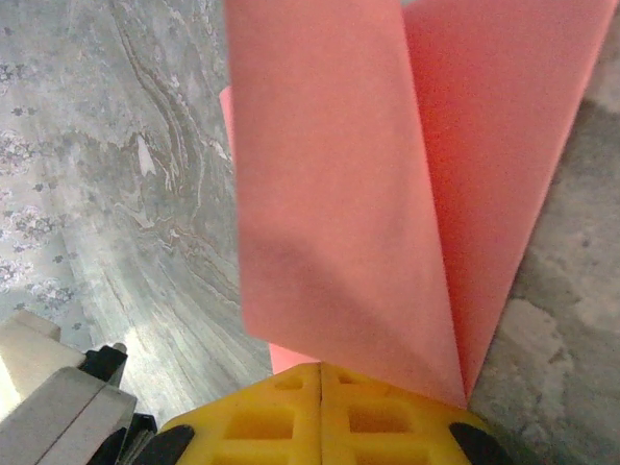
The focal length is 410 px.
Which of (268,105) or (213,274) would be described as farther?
(213,274)

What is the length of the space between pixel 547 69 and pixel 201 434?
0.07 meters

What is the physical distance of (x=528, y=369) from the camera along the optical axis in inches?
2.22

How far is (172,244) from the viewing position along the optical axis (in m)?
0.18

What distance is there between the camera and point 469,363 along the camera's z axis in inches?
2.50

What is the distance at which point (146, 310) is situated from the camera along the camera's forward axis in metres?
0.26

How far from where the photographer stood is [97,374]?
0.389 ft

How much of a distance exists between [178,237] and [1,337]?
6.6cm

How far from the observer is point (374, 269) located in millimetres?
69

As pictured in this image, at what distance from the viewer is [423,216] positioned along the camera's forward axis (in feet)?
0.20

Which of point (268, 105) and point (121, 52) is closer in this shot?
point (268, 105)

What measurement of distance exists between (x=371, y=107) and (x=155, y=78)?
0.364ft

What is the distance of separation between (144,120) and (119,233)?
12.2 centimetres

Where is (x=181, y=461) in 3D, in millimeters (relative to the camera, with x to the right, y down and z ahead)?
(-18, 32, 56)

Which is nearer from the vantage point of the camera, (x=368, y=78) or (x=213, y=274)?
(x=368, y=78)

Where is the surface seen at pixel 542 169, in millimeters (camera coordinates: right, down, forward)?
(28, -8, 48)

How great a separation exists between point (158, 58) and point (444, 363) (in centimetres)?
13.0

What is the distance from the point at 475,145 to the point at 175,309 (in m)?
0.18

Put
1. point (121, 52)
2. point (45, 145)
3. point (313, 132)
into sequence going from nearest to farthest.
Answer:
point (313, 132) < point (121, 52) < point (45, 145)

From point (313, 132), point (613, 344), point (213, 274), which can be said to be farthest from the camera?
point (213, 274)

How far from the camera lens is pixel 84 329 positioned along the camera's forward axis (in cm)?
67.7

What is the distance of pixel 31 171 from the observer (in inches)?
24.81

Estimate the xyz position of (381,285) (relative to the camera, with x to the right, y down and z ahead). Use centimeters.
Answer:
(1.2, 0.9, 6.9)
